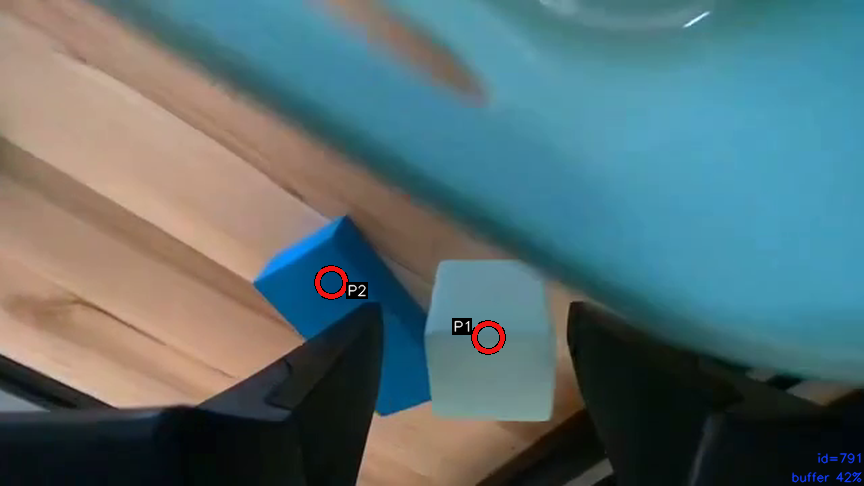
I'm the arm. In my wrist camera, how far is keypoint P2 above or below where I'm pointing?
0.5 cm up
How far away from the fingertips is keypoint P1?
0.9 cm
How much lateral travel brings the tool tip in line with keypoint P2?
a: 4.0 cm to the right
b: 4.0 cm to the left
b
